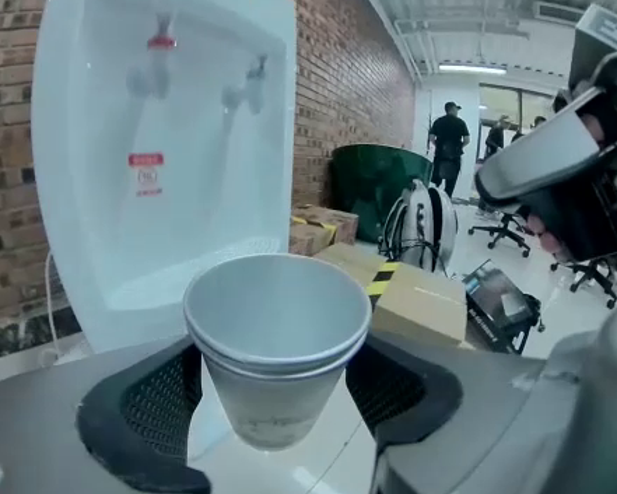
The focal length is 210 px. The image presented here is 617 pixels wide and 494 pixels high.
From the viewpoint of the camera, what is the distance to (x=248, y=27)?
0.475 feet

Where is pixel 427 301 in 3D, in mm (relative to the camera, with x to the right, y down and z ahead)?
(334, 155, 574)

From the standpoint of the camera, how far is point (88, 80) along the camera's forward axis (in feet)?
0.208

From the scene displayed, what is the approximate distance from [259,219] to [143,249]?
0.487 feet

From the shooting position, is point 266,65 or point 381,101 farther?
point 381,101

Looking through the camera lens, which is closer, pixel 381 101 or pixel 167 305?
pixel 167 305

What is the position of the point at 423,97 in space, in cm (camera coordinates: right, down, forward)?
(242.9, -286.1, 349.2)

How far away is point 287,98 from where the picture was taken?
0.760ft

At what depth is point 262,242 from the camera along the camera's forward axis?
11.13 inches

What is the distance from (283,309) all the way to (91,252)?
14.4 centimetres

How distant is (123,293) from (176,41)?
0.215 metres

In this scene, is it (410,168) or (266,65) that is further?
(410,168)

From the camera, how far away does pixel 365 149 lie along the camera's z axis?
3.774 ft

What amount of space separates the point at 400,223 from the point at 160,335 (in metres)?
0.980

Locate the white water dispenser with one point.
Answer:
[162,115]

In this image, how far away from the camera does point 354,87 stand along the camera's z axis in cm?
146.5

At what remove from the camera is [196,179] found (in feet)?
0.615

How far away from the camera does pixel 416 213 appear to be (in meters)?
0.900
